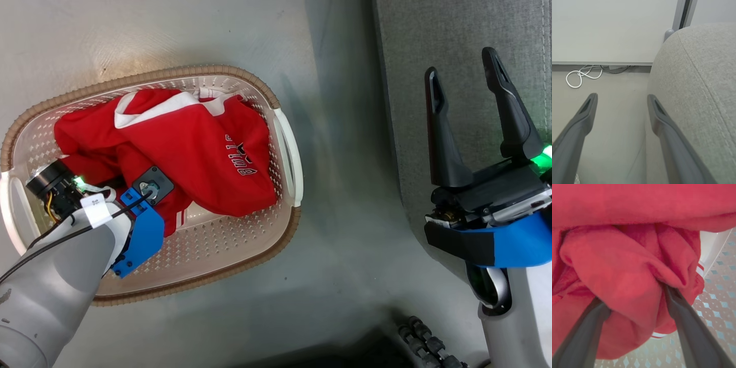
Is the distance from the camera to the surface at [657, 29] greater than the distance to the seat @ [729, 89]?
A. No
B. Yes
B. Yes
How far from the camera would you say the surface at [730, 64] is?
A. 0.148 m
B. 0.086 m
C. 0.257 m
D. 0.049 m
A. 0.148 m
From this vantage point, how far off is the surface at [613, 53]?
A. 0.611 m
B. 1.047 m
A. 0.611 m
Which object has the greater depth, the surface at [577, 41] or the surface at [689, 90]?
A. the surface at [577, 41]
B. the surface at [689, 90]
A. the surface at [577, 41]
distance camera the surface at [635, 72]
A. 0.723 m
B. 0.389 m
C. 1.343 m
D. 0.209 m
A. 0.723 m
Give me the depth of the surface at [623, 24].
A. 0.124 m
B. 0.254 m
C. 0.521 m
C. 0.521 m
